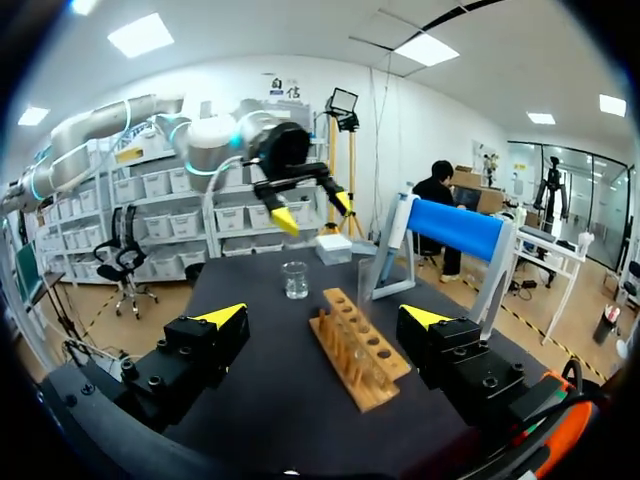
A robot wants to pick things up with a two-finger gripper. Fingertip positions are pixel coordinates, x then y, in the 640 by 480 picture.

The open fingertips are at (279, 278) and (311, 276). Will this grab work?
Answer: Yes

